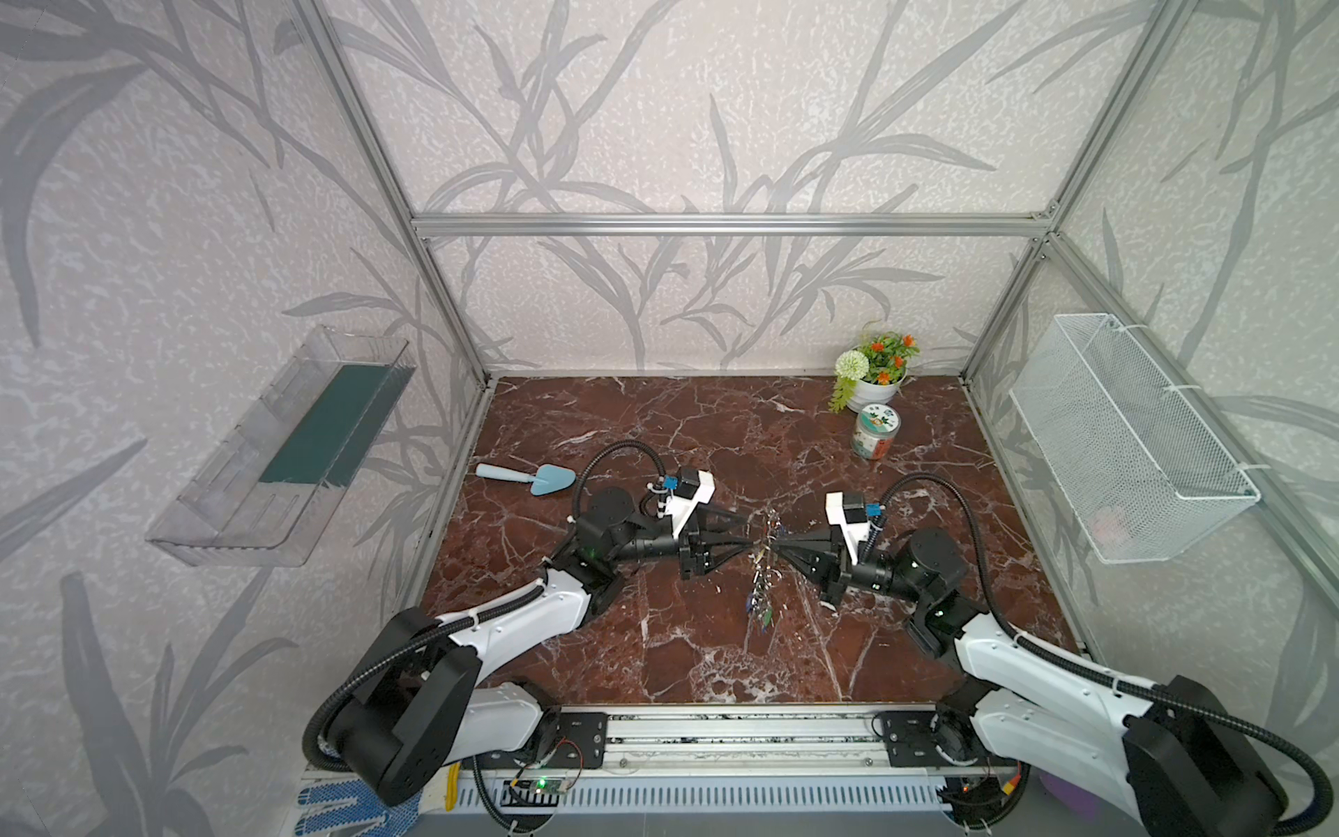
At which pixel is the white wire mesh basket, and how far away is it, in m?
(1129, 486), 0.796 m
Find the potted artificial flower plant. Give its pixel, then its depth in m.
(872, 372), 1.066 m
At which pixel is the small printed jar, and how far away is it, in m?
(876, 425), 1.036 m
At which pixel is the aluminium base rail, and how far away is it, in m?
(862, 762), 0.740 m
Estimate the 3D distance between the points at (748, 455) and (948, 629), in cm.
55.1
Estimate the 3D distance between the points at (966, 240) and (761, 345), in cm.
47.5
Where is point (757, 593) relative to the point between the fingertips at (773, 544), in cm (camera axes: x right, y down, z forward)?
-1.7, 8.0, 3.6
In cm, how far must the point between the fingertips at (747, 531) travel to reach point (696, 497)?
11.1
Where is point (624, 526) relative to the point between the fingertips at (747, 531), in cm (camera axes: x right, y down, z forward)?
-15.8, -2.6, -8.9
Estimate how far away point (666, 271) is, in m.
1.08
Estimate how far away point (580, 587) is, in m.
0.61
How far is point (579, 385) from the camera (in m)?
1.23
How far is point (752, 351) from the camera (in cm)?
124.1
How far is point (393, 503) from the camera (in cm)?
94.8
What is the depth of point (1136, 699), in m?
0.45
